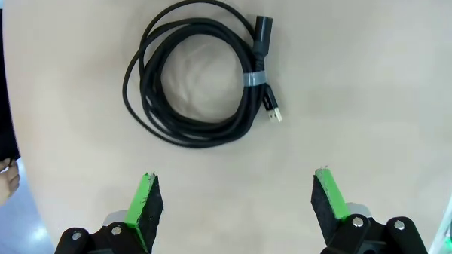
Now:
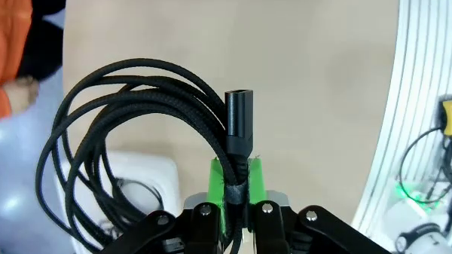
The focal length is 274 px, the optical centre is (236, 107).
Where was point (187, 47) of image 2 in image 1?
[160, 155]
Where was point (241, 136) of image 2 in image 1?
moved
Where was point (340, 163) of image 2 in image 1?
out of view
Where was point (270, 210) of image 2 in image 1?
on the gripper
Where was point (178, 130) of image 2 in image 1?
[171, 253]
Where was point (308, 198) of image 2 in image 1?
out of view
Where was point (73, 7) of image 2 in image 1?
[13, 98]
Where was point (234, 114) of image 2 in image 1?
moved
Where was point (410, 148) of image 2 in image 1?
out of view
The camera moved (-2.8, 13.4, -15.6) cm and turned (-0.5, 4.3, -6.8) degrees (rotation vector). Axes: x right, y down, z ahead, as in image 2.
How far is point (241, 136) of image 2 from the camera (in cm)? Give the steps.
Same point in image 1: it moved, so can't triangulate
Depth by eye ≈ 12.4 cm
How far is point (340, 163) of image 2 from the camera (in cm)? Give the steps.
Same point in image 1: out of view, so can't triangulate
Depth by eye ≈ 45.6 cm
